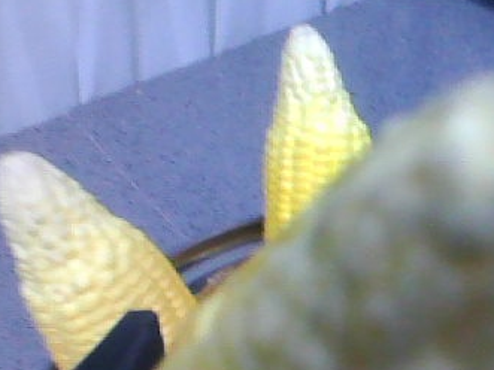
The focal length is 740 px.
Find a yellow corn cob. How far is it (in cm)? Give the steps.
Location: (88, 267)
Opposite edges: (20, 281), (133, 226)
Size in the image = √((133 − 20)² + (281 − 226)²) = 126 px
Physical size ≈ 3.2 cm
Depth = focal length × physical size ÷ size in the image = 740 × 3.2 ÷ 126 = 18.8 cm
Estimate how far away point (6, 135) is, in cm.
51.4
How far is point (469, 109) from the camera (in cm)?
5.3
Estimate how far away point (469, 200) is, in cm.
5.0
